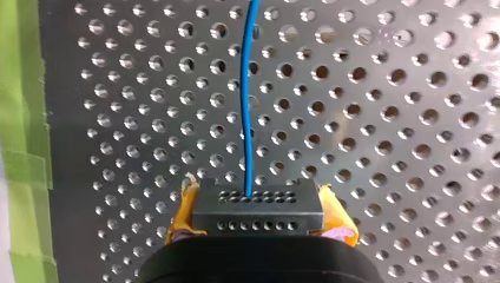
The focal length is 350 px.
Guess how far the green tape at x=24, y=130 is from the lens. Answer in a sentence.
The distance from the camera to the green tape at x=24, y=130 comes out to 25.9 cm.
